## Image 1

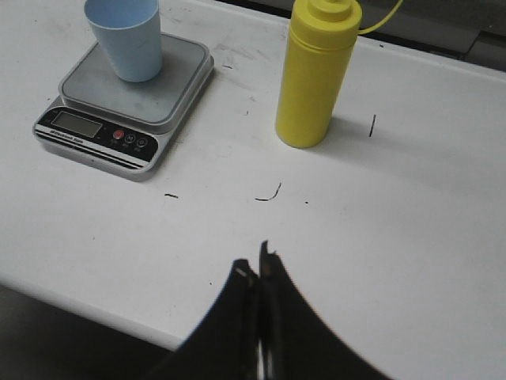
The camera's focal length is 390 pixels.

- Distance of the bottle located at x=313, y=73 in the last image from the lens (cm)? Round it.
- roughly 37 centimeters
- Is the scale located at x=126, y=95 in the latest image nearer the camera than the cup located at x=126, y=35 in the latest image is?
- nope
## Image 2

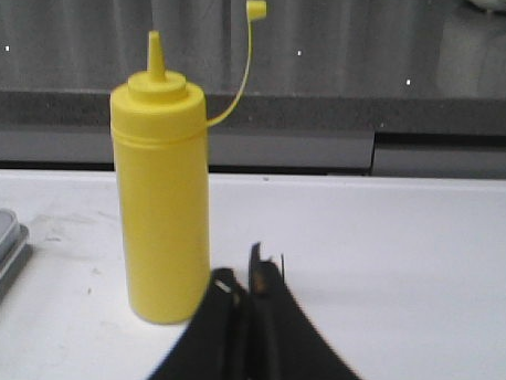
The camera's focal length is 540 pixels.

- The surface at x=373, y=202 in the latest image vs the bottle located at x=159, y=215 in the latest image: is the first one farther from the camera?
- yep
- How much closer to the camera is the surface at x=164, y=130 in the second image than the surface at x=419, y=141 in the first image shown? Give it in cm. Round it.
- 15 centimeters
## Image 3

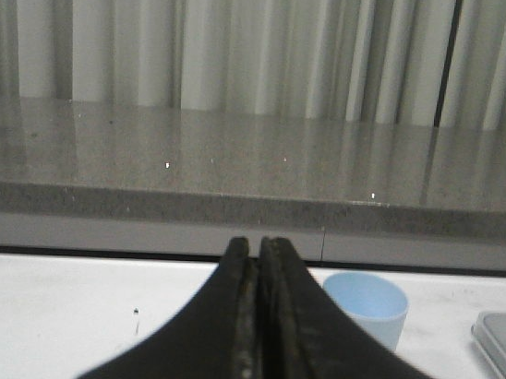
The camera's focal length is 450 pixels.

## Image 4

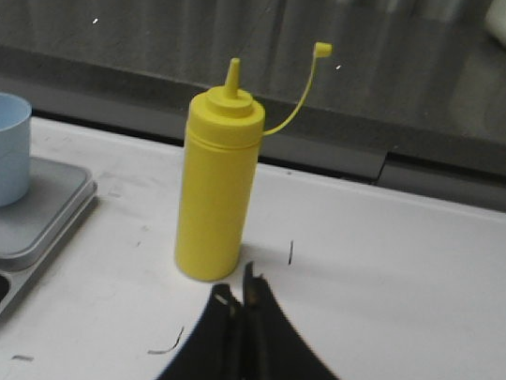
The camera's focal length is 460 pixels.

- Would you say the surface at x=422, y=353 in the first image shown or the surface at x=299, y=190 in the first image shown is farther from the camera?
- the surface at x=299, y=190 in the first image shown
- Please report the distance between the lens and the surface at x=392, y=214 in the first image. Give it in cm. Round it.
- roughly 43 centimeters
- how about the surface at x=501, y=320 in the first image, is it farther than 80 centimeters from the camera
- nope
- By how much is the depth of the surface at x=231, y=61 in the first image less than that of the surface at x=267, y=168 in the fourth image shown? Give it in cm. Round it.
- 8 centimeters
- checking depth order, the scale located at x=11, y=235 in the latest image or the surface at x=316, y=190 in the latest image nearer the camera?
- the scale located at x=11, y=235 in the latest image
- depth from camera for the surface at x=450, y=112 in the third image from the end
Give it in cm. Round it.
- roughly 56 centimeters
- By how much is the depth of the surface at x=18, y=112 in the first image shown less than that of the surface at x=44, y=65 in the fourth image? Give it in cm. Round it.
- 11 centimeters
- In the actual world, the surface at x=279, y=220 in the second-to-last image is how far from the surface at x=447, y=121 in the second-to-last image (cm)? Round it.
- roughly 80 centimeters
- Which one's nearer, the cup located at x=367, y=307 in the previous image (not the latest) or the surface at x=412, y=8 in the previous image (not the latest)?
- the cup located at x=367, y=307 in the previous image (not the latest)
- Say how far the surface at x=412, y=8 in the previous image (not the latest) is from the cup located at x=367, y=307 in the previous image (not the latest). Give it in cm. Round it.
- roughly 93 centimeters
